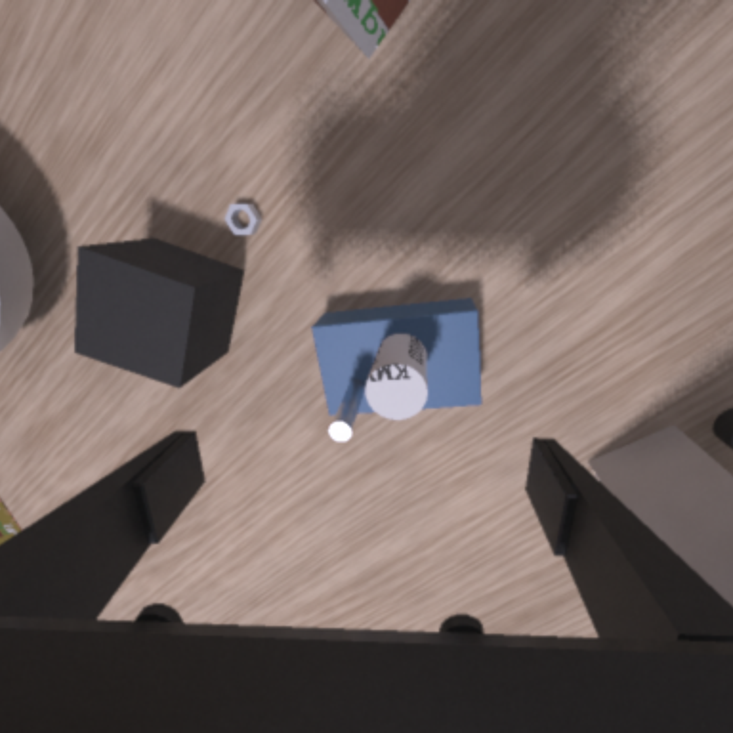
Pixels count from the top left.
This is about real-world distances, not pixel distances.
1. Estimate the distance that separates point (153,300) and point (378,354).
~3.5 inches
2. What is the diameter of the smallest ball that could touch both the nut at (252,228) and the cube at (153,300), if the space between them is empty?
~0.6 inches
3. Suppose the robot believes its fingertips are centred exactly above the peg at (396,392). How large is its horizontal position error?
~0.2 inches
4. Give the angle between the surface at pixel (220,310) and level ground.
~90 deg
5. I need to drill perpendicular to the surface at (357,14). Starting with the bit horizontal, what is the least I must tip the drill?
~47 deg
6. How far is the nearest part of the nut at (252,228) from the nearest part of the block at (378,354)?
~1.9 inches
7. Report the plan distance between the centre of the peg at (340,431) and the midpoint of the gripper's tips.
~0.8 inches
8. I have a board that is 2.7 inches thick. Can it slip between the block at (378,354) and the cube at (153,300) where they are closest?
nope
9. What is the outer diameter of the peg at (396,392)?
~0.9 inches
